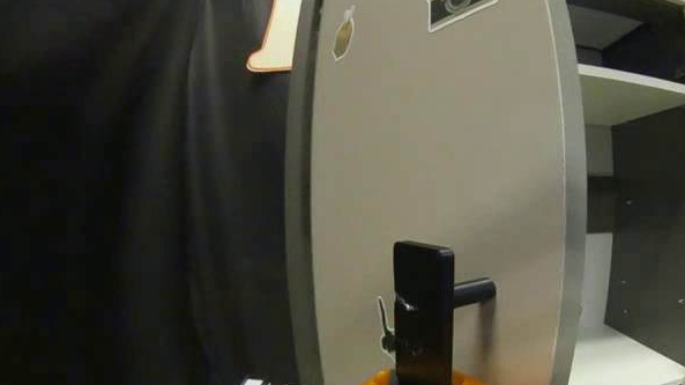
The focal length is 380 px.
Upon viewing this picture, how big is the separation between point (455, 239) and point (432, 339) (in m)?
0.053

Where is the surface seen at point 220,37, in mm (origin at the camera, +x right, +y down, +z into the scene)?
(-326, -438, 828)

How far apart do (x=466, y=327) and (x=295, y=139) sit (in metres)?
0.233

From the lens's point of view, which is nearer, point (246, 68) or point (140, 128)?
point (140, 128)

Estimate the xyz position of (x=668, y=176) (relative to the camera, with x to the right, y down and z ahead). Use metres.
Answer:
(0.466, -0.036, 0.383)

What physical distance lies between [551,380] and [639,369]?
0.475 metres

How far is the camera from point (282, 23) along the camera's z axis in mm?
792

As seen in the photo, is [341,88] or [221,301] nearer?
[341,88]

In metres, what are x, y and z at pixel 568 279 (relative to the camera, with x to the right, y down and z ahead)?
(0.069, 0.030, 0.096)

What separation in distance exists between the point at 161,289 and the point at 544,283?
0.761 m

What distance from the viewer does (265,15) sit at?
2.679ft

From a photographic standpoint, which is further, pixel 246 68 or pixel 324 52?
pixel 246 68

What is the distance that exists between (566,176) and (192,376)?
2.855 ft

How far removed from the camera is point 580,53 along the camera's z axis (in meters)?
0.552

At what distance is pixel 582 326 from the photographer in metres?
0.550

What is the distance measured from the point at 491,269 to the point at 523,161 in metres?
0.047

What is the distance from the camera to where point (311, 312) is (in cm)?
31.3

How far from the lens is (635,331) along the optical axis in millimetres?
438

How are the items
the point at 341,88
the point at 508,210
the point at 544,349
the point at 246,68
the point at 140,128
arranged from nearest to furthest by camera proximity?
the point at 544,349 < the point at 508,210 < the point at 341,88 < the point at 140,128 < the point at 246,68

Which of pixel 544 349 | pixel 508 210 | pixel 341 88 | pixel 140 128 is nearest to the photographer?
pixel 544 349

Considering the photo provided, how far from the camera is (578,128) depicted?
0.100m

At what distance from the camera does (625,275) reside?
49.6cm

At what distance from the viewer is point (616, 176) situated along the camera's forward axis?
0.536 m
